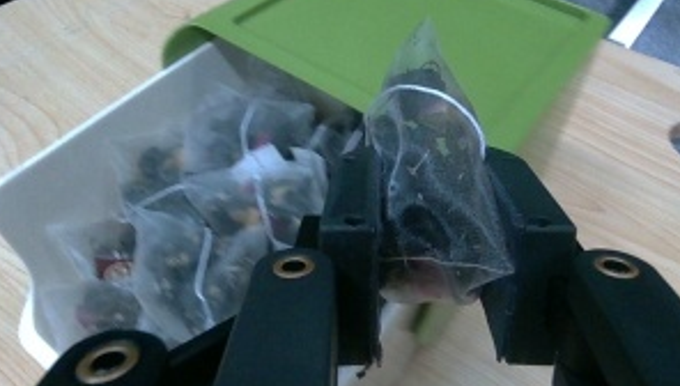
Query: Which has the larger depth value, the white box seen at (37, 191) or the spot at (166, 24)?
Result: the spot at (166, 24)
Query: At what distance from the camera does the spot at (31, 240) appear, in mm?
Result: 191 millimetres
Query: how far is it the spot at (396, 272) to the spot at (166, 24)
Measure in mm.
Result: 414 millimetres
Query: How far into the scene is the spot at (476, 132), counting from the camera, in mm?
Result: 94 millimetres
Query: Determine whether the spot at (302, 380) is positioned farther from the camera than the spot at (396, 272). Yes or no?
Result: no
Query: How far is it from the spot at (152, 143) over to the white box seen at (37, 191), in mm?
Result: 44 millimetres
